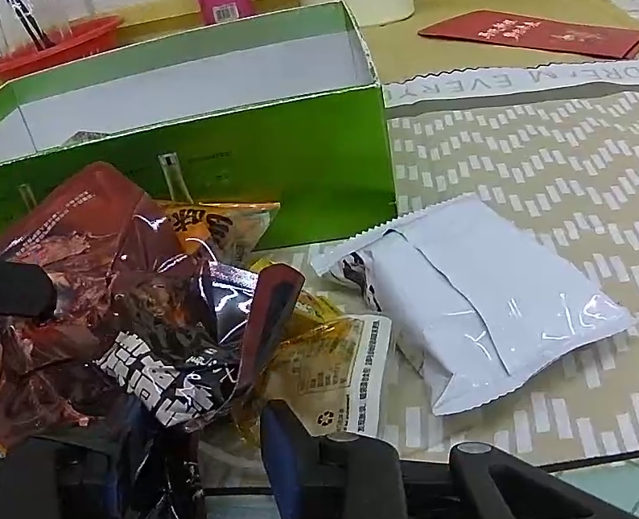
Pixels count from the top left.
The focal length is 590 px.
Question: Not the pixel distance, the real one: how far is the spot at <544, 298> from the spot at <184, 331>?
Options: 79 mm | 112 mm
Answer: 112 mm

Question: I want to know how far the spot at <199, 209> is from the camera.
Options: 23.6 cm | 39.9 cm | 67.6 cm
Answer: 23.6 cm

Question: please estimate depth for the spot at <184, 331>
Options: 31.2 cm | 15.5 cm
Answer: 15.5 cm

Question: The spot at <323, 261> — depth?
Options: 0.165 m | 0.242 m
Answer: 0.242 m

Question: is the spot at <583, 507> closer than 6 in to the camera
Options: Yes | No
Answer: Yes

